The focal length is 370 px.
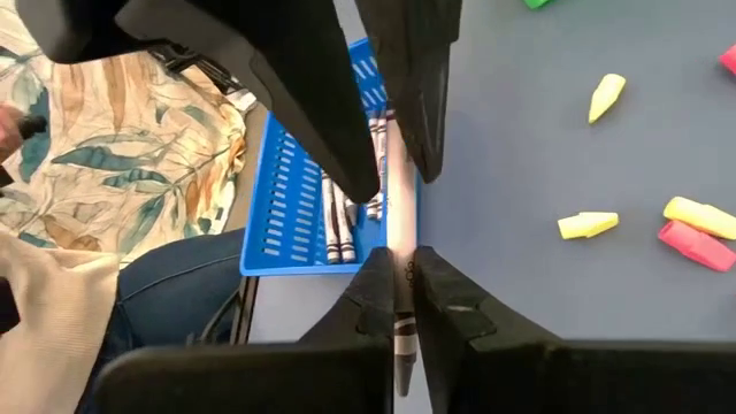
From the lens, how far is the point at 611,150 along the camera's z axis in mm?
193

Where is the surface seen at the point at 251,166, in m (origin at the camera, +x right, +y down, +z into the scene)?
(-0.582, -0.198, 1.877)

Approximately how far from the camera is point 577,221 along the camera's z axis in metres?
0.181

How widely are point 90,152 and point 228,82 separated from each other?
79.2 centimetres

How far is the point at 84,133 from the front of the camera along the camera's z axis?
1469 millimetres

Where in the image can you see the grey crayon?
(401, 273)

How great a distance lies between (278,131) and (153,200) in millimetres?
1609

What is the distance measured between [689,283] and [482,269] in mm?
90

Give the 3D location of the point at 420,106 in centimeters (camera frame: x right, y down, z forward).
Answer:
(1.2, -2.2, 8.5)

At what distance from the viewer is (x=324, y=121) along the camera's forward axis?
102mm

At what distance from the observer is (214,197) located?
1.872 metres

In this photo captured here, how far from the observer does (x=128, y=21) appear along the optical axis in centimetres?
9.1

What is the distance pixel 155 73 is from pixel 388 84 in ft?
6.505

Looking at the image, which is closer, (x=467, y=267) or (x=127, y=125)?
(x=467, y=267)

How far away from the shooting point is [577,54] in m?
0.219

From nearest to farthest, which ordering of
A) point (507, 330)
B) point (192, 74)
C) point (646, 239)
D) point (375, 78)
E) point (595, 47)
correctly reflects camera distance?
point (507, 330) < point (646, 239) < point (595, 47) < point (375, 78) < point (192, 74)

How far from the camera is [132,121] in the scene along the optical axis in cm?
161.5

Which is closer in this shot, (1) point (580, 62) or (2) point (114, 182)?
(1) point (580, 62)
